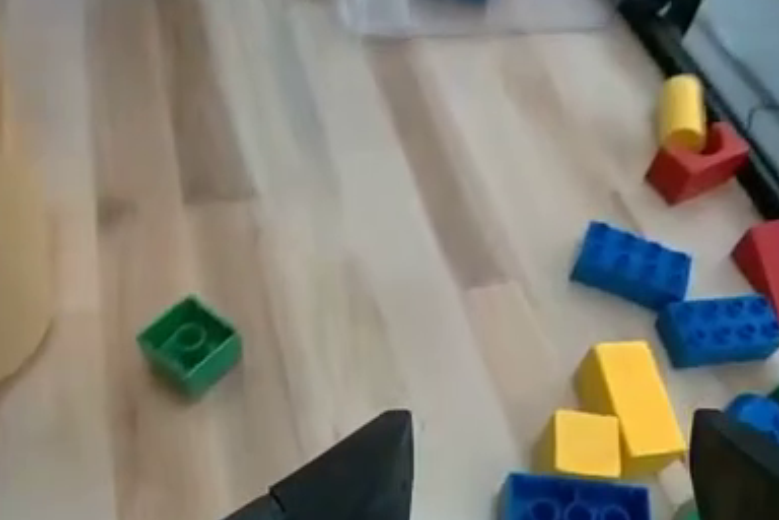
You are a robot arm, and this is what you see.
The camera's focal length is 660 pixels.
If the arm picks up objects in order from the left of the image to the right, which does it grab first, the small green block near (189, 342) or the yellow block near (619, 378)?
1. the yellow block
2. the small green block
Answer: 2.
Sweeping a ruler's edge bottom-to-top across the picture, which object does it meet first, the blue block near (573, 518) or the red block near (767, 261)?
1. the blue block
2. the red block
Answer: 1.
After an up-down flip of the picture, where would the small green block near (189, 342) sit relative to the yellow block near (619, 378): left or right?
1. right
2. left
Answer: 2.
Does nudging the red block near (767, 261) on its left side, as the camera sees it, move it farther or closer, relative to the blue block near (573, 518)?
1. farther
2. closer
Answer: 1.
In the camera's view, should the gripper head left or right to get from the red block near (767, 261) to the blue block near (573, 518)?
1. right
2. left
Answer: 2.
